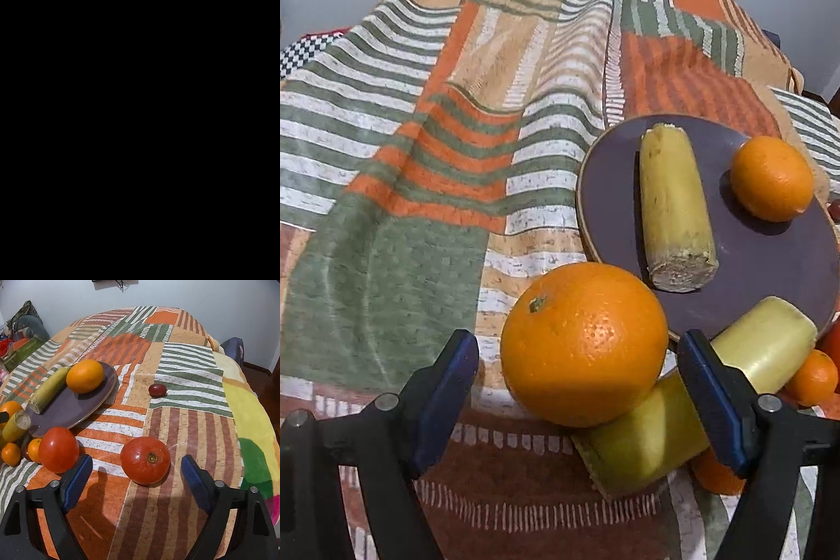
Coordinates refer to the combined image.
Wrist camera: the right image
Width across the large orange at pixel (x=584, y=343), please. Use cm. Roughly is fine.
6
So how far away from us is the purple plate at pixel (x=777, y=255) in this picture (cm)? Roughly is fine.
21
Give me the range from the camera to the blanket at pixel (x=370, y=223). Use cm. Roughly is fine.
16
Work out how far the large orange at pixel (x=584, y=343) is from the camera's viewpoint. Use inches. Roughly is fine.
4
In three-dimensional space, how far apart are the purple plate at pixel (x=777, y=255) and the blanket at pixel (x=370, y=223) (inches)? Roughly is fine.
10
